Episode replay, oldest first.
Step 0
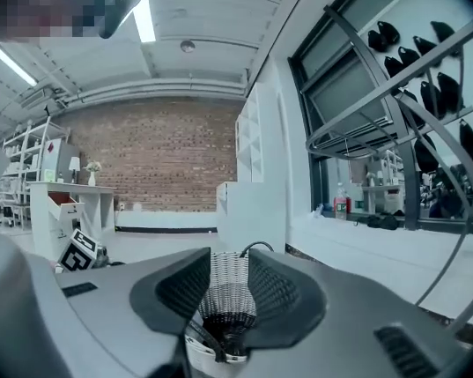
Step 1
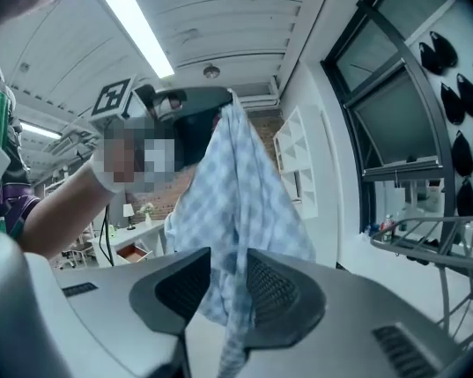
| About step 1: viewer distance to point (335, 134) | 118cm |
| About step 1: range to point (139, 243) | 188cm |
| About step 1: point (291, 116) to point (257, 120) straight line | 107cm |
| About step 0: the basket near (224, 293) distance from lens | 46cm |
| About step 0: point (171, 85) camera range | 182cm |
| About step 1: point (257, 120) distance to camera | 234cm |
